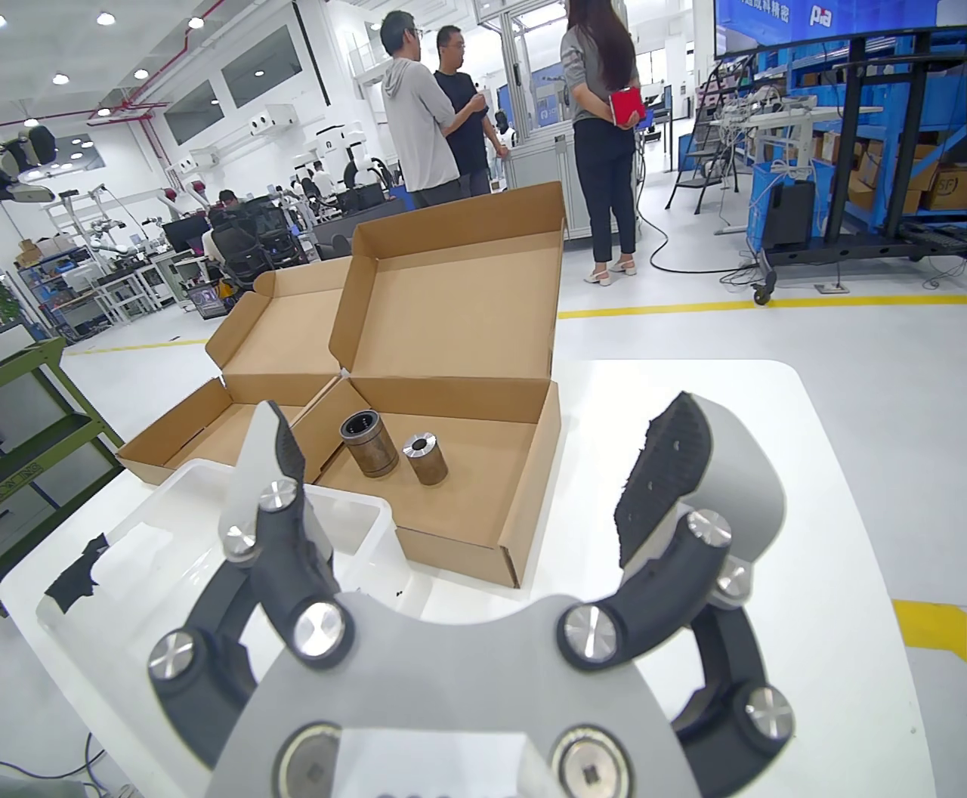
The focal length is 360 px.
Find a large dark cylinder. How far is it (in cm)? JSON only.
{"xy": [366, 447], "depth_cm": 42.2}
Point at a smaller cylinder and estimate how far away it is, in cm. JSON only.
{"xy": [425, 456], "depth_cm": 39.2}
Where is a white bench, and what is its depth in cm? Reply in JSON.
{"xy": [594, 435], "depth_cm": 42.3}
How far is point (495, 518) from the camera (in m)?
0.359
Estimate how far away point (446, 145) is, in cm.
192.7
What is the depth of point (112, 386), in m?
2.809
